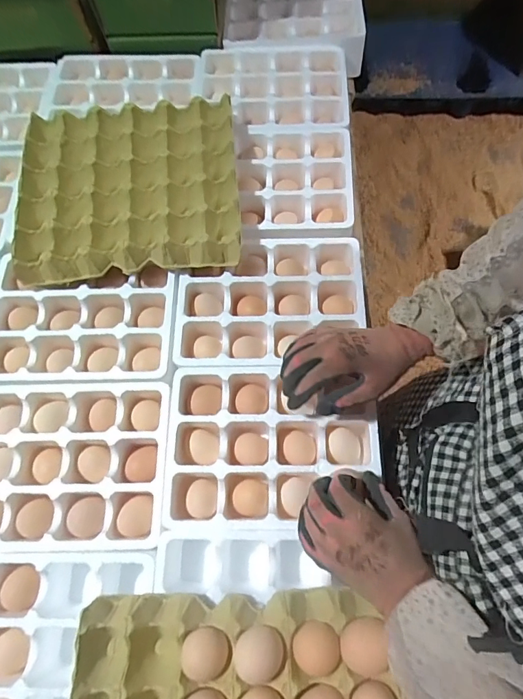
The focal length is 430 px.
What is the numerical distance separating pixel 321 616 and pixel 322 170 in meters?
0.585

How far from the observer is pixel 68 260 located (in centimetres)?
56.7

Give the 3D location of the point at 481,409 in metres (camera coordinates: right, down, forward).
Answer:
(0.137, 0.037, 0.265)

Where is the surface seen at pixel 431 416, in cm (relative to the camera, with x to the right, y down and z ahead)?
(17.3, 6.8, 43.4)

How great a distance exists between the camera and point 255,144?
2.290 ft

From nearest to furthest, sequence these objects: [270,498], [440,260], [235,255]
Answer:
1. [270,498]
2. [235,255]
3. [440,260]

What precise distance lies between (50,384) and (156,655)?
0.318m

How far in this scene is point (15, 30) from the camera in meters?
0.781

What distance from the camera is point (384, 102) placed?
2.090 metres

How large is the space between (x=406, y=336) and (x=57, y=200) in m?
0.495

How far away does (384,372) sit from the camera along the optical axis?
42.5cm

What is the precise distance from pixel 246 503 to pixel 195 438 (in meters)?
0.112

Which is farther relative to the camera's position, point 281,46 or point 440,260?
point 440,260

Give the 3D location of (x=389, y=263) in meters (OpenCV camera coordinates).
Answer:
(0.523, -0.350, 1.748)

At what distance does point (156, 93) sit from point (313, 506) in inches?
28.52

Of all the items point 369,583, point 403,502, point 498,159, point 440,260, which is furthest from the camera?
point 498,159

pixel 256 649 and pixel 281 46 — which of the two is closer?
pixel 256 649

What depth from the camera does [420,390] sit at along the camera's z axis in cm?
55.2

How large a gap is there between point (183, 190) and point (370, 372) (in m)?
0.380

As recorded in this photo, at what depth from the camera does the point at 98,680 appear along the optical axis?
40.3 centimetres

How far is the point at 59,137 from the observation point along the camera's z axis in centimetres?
64.8

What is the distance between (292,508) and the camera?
49.7cm

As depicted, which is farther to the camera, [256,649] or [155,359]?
[155,359]
